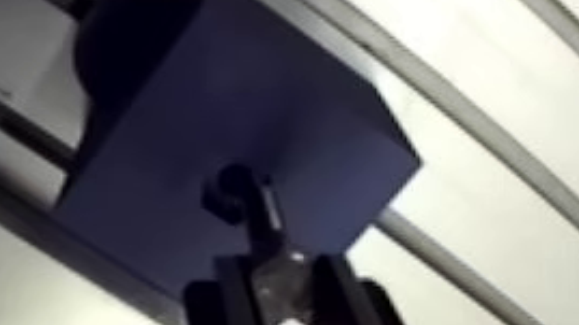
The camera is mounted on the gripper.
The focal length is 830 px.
(1) Locate a blue-grey block with one point.
Solution: column 186, row 119
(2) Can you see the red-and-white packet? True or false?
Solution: False.
